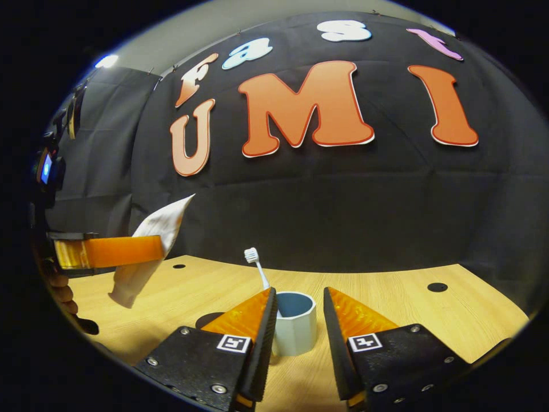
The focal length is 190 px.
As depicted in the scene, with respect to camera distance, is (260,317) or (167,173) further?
(167,173)

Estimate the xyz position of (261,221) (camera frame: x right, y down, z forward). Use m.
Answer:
(-0.039, 0.052, 0.539)

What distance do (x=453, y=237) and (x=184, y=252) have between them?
102.2 cm

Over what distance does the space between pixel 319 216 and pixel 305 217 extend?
0.041 meters

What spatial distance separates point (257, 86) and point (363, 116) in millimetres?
328

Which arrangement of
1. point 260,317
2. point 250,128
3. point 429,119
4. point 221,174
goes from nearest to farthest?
1. point 260,317
2. point 429,119
3. point 250,128
4. point 221,174

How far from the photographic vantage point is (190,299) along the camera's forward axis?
0.343m

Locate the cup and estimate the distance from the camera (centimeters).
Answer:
(294, 329), 16.0 centimeters

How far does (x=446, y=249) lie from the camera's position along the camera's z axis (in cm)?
30.7

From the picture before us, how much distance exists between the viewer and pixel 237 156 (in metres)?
0.526

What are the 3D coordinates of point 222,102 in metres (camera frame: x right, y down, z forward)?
(-0.186, -0.392, 0.511)

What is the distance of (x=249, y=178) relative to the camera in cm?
52.3

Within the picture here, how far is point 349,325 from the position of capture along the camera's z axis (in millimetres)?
76

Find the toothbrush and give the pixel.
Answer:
[257, 266]

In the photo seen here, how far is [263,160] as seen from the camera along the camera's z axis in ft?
1.607

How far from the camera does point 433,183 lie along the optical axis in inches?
11.94

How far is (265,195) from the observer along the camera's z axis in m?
0.513

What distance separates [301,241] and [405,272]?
30.6cm

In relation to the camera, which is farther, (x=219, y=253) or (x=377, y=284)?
(x=219, y=253)
